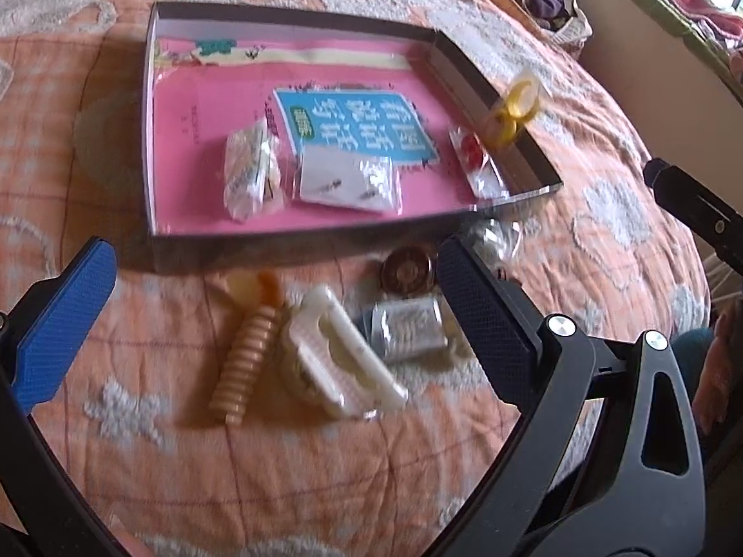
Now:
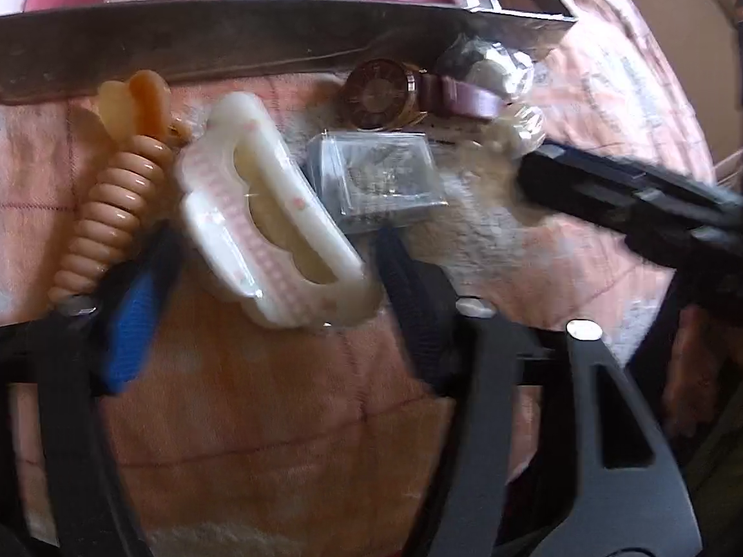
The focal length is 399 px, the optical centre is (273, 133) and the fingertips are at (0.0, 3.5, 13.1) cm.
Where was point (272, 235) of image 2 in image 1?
[343, 365]
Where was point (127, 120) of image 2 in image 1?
[254, 296]
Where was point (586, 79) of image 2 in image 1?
[572, 223]
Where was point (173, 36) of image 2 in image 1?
[279, 242]
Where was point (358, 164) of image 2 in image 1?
[394, 322]
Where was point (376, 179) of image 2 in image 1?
[405, 332]
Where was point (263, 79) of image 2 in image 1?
[333, 261]
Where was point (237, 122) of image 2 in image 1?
[322, 304]
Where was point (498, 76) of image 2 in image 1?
[492, 250]
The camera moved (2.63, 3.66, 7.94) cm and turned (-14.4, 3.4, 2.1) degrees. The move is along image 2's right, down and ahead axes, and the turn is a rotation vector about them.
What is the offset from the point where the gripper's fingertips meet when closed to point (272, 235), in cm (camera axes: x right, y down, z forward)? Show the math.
Match in image 1: (343, 365)
Lens distortion: too large to triangulate
Depth ≈ 10.3 cm
Right of the camera = (x - centre x) × depth / focal length = (272 - 273) × 10.3 / 399 = 0.0 cm
Down from the camera = (y - centre y) × depth / focal length = (235 - 133) × 10.3 / 399 = 2.6 cm
Offset = (right, down, depth) - fingertips = (0.0, 2.6, 10.3) - (0.0, 3.5, 13.1) = (0.0, -0.9, -2.8) cm
Would the fingertips close on that exact spot? maybe
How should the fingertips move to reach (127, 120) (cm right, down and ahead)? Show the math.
Match in image 1: (254, 296)
Lens distortion: small
Corrected for the turn = (254, 296) rotated by (14.4, -3.4, -2.1) degrees = (236, 189)
Parallax in x = 236 - 127 = 109 px
Pixels from centre = 236 - 273 = -37 px
Depth = (focal length × move right - pixels from centre × move ahead) / parallax = (399 × 2.63 - (-37) × 7.94) / 109 = (1049.37 - (-293.78)) / 109 = 1343.15 / 109 = 12.3 cm
Right of the camera ≈ -4.7 cm
Down from the camera ≈ -0.4 cm
Offset = (right, down, depth) - fingertips = (-4.7, -0.4, 12.3) - (0.0, 3.5, 13.1) = (-4.7, -3.9, -0.8) cm
Would the fingertips close on that exact spot? no
